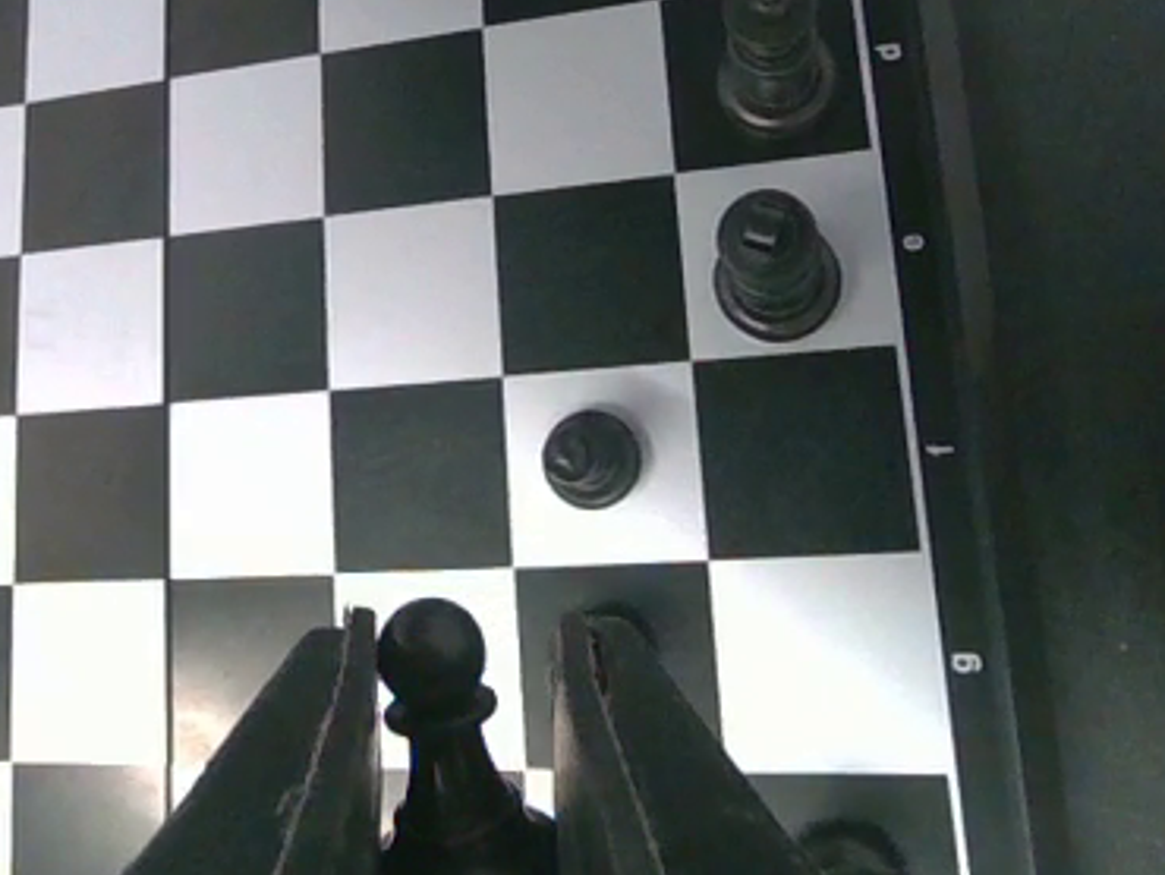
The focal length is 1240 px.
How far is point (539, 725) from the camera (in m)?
0.196
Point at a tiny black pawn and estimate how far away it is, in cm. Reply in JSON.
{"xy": [593, 448], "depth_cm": 19.6}
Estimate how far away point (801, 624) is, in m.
0.187
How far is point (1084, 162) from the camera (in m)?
0.202
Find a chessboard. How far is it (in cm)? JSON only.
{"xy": [288, 155], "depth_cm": 22.9}
